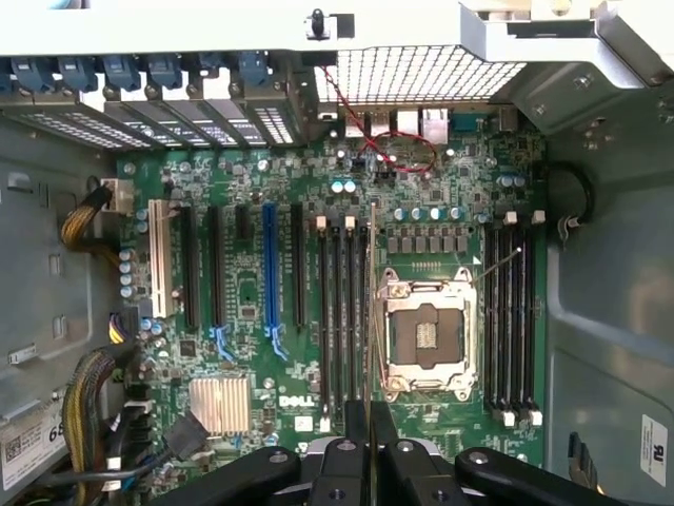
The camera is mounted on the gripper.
Operator: Less than 0.11 metres from the camera: is that where the spot at pixel x=46, y=210 is?
(A) Yes
(B) No
Robot: B
Operator: how far is it the spot at pixel x=352, y=423 to the spot at pixel x=646, y=70
(A) 0.067 metres
(B) 0.303 metres
(C) 0.111 metres
(D) 0.183 metres
Robot: D
Operator: Estimate the camera's range to the spot at pixel x=411, y=367.
(A) 0.199 metres
(B) 0.317 metres
Robot: B
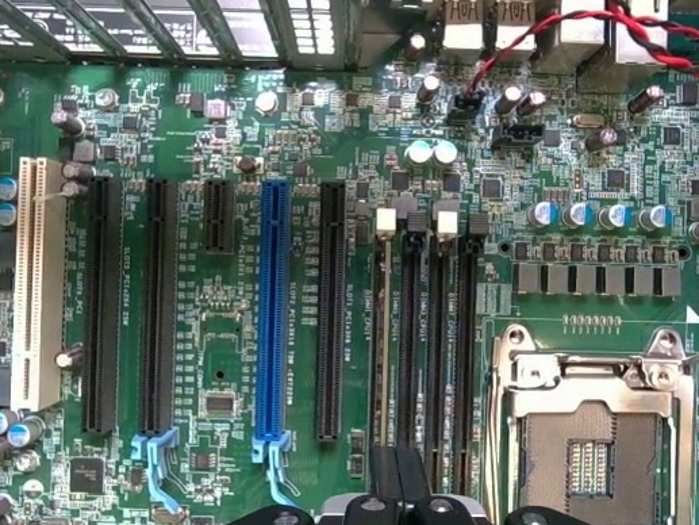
Operator: Less than 0.31 metres from the camera: is that where the spot at pixel x=56, y=245 is?
(A) No
(B) Yes
Robot: B
Operator: how far is it the spot at pixel x=602, y=483 to the spot at pixel x=108, y=476
(A) 1.211 metres
(B) 0.181 metres
(C) 0.643 metres
(D) 0.341 metres
Robot: B
Operator: Estimate the camera's range to the spot at pixel x=603, y=39.
(A) 1.357 metres
(B) 0.340 metres
(C) 0.170 metres
(D) 0.679 metres
Robot: C
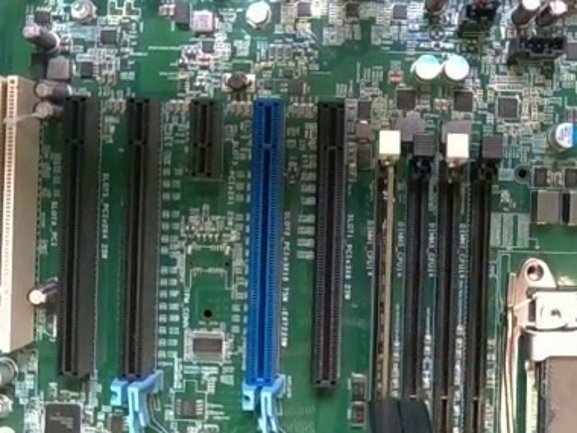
Operator: Less than 0.1 metres from the camera: is that where the spot at pixel x=465, y=122 is?
(A) Yes
(B) No
Robot: B
Operator: how far is it the spot at pixel x=398, y=90 to the spot at pixel x=465, y=122
(A) 0.002 metres
(B) 0.005 metres
(C) 0.011 metres
(D) 0.025 metres
Robot: D
Operator: Estimate the camera's range to the spot at pixel x=526, y=29.
(A) 0.126 metres
(B) 0.284 metres
(C) 0.189 metres
Robot: C
